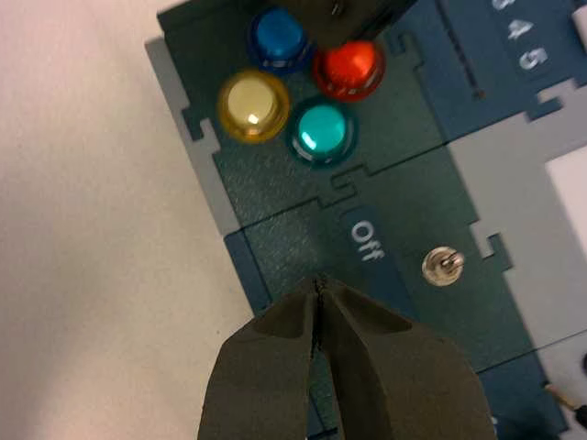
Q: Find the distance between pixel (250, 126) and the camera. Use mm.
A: 172mm
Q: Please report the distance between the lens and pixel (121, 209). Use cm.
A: 27cm
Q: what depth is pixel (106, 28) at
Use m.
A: 0.27m
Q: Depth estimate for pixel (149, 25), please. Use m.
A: 0.27m
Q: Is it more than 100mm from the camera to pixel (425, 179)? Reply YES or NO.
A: YES
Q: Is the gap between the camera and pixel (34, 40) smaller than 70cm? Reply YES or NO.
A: YES
